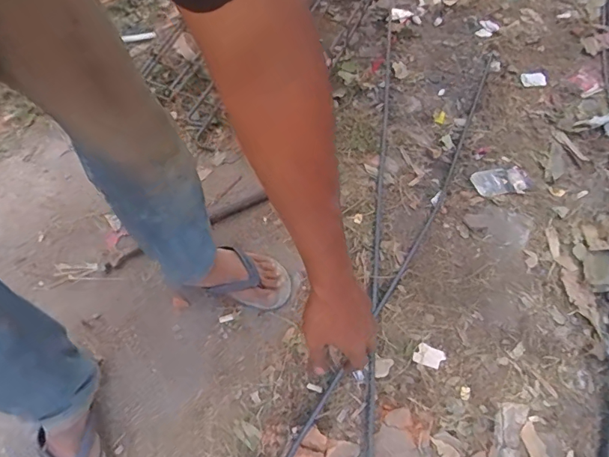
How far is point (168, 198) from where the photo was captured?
0.620m

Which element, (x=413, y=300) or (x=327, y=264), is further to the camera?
(x=413, y=300)

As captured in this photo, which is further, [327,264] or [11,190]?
[11,190]

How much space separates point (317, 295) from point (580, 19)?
146.2 centimetres

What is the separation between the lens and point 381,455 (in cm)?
72.6

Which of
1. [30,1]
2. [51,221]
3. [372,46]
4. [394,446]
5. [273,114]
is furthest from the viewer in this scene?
[372,46]

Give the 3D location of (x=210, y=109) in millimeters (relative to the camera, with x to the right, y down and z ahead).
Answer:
(-237, -300, 1149)

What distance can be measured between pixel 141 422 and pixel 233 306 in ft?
0.809

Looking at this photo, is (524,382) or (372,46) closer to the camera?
(524,382)

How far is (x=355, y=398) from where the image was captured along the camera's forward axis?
2.549 ft

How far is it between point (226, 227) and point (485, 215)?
0.575 metres

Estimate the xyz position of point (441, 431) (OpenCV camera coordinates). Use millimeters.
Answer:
(234, 346, 749)

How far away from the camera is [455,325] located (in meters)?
0.861

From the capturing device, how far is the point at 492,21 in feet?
4.591

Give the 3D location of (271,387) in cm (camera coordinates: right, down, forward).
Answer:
(-5.7, 28.1, 79.7)

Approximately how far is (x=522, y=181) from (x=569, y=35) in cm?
64.6

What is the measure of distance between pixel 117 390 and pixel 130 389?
0.023 meters

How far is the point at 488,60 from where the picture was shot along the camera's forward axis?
4.200ft

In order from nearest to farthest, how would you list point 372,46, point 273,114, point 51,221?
point 273,114 → point 51,221 → point 372,46

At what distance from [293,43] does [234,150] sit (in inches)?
31.58

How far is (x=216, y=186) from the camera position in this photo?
1055 mm

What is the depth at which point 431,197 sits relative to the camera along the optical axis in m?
1.016

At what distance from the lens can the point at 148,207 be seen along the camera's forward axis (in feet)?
2.119
